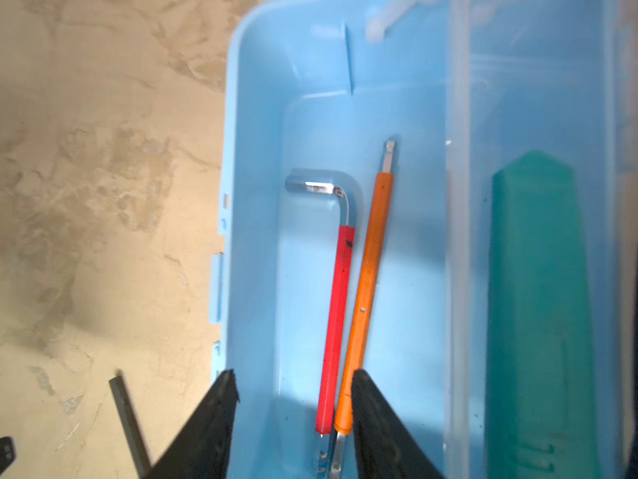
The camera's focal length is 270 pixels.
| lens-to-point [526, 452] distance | 9.0 cm. |
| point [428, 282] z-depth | 17.9 cm. |
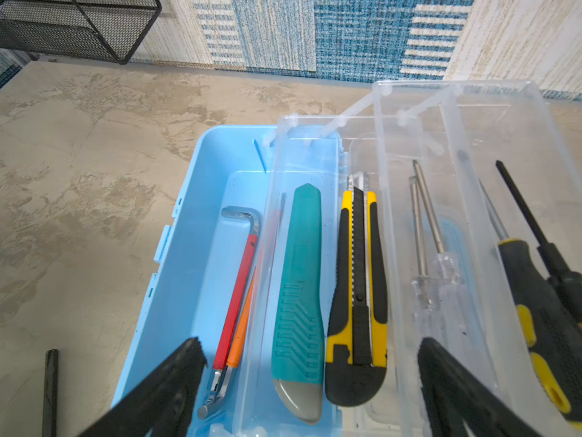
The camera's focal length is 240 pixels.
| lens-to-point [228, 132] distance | 28.3 cm. |
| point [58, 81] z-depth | 50.0 cm. |
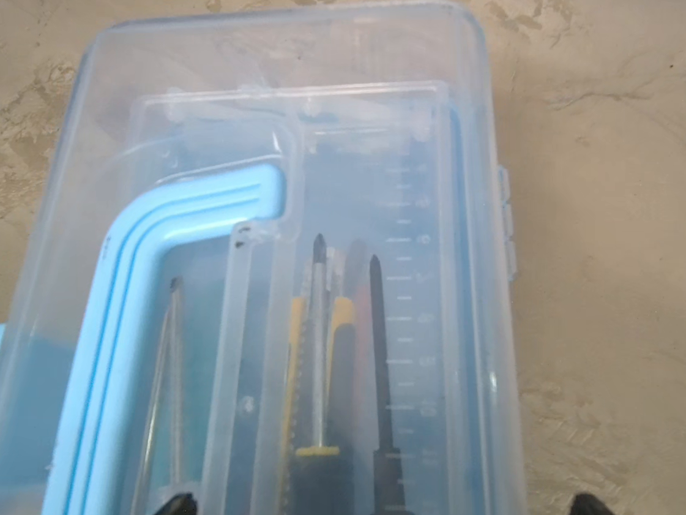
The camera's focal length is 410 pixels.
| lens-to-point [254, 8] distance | 33.8 cm. |
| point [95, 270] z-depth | 12.6 cm. |
